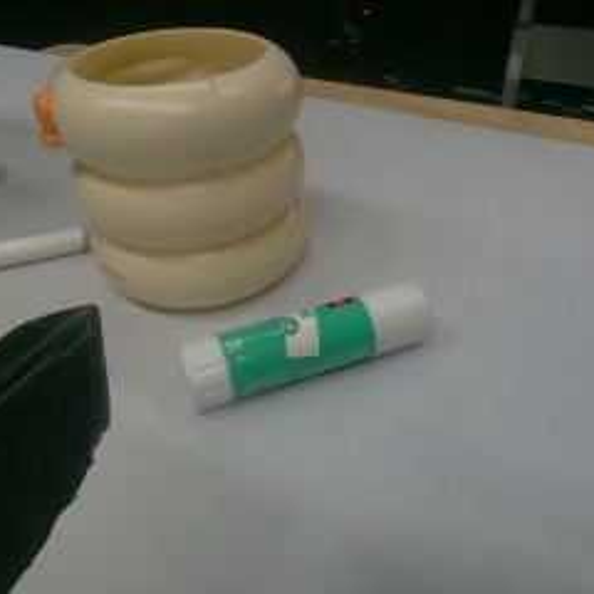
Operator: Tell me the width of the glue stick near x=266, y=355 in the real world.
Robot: About 2.3 centimetres.
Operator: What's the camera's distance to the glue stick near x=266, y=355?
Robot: About 19.2 centimetres.
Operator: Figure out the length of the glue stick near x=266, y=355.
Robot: About 9.5 centimetres.
